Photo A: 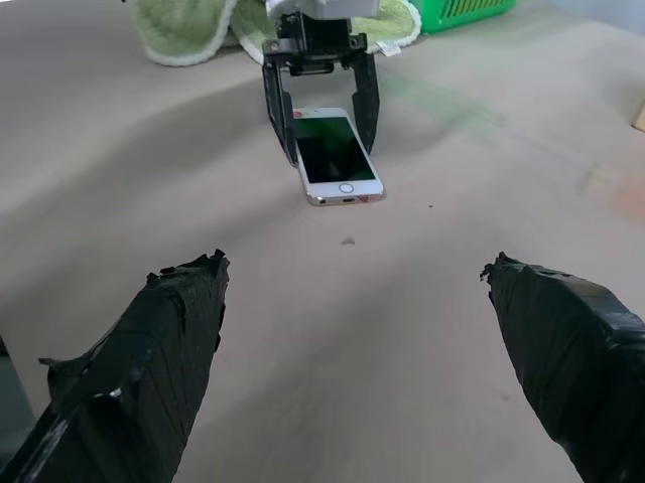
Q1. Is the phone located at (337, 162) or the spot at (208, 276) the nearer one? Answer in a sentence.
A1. Comparing the phone located at (337, 162) and the spot at (208, 276), the smaller distance from the camera belongs to the spot at (208, 276).

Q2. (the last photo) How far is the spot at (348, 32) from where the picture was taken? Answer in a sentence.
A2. The estimated depth of the spot at (348, 32) from the camera is 284 millimetres.

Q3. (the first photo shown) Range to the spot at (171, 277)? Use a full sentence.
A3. The camera's distance to the spot at (171, 277) comes out to 82 millimetres.

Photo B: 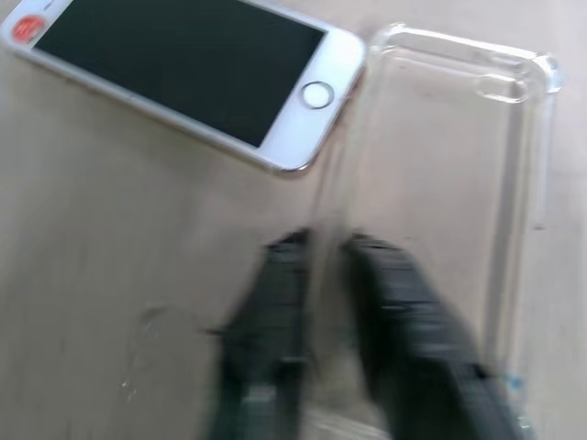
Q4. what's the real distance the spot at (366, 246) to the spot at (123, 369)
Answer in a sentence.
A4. A straight line from the spot at (366, 246) to the spot at (123, 369) would be 70 millimetres long.

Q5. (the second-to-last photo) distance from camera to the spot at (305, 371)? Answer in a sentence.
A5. The picture puts the spot at (305, 371) at a depth of 192 millimetres.

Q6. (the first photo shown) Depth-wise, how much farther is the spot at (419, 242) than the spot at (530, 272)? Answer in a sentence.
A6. From the viewpoint, the spot at (419, 242) is farther than the spot at (530, 272) by approximately 163 millimetres.

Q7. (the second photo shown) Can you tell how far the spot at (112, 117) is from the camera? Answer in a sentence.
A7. Along the camera's viewing axis, the spot at (112, 117) is 120 millimetres out.

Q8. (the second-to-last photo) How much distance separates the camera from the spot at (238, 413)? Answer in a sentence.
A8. The picture puts the spot at (238, 413) at a depth of 178 millimetres.

